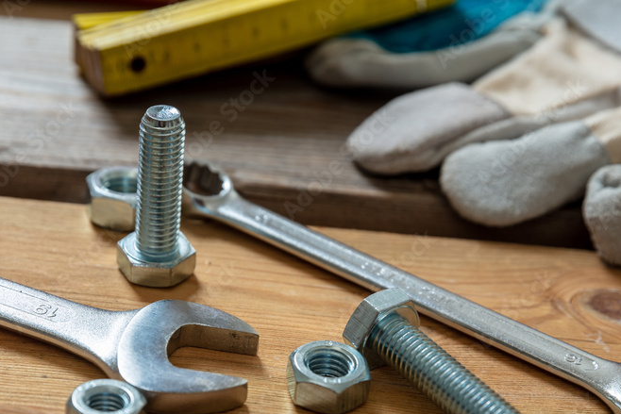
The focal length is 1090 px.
For this image, determine the depth of the open-end wrench located at (474, 317).
A) 0.301 m B) 0.606 m
=> A) 0.301 m
Now find how far the open-end wrench located at (474, 317) is from the upright hex bolt located at (159, 205).
A) 0.092 m B) 0.417 m C) 0.885 m D) 0.196 m
=> A) 0.092 m
How far away from the viewer does the hex nut located at (107, 409) sit?
A) 0.163 m B) 0.265 m
=> B) 0.265 m
From the camera, how far is the upright hex bolt located at (159, 205)?
A) 0.196 m B) 0.297 m
=> B) 0.297 m
Order point (130, 96) and point (44, 331) by distance to the camera: which is closest?
A) point (130, 96) B) point (44, 331)
=> B) point (44, 331)
how far apart point (44, 331) and the hex nut located at (107, 409)
A) 0.030 m B) 0.050 m C) 0.019 m
=> A) 0.030 m
Could you estimate how far point (574, 376) is from the camera?
A) 0.286 m B) 0.177 m
=> A) 0.286 m
If I'm looking through this camera, how far away is point (393, 213)?
A) 0.170 m B) 0.358 m
=> B) 0.358 m
